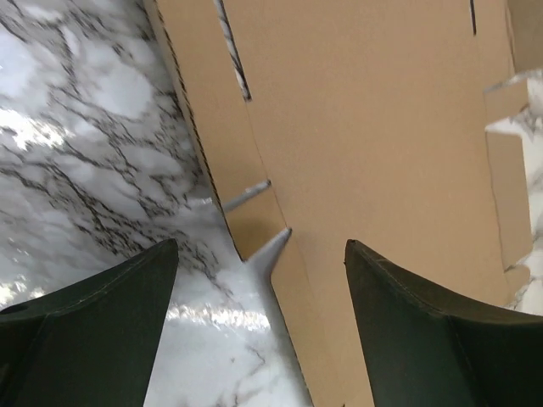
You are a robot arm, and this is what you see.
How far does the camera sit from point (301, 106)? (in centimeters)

Looks like 17.9 centimetres.

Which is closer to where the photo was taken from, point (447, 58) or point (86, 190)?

Point (86, 190), it seems.

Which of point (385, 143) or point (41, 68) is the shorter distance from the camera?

It's point (41, 68).

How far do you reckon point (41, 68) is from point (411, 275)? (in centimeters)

I'd say 15.0 centimetres.

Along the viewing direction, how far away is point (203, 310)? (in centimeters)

It's about 16.5 centimetres away.

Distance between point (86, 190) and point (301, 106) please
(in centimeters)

11.2 centimetres or so.

